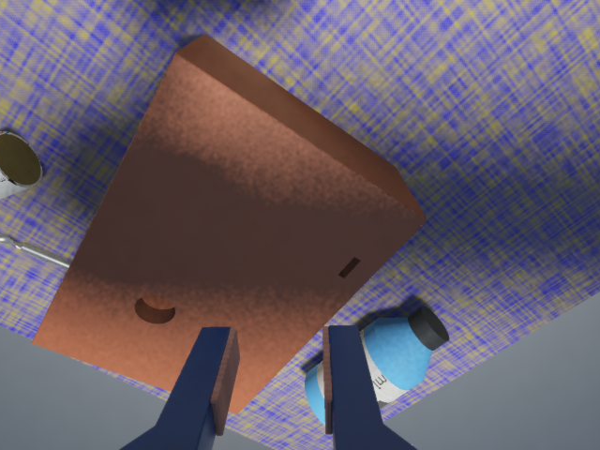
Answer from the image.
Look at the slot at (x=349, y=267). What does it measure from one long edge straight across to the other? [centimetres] ~0.4 cm
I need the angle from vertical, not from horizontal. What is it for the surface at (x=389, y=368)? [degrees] ~57°
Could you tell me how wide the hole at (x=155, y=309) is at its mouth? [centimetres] ~2.2 cm
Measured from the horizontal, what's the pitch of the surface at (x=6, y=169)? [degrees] ~89°
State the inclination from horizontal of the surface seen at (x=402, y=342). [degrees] ~60°
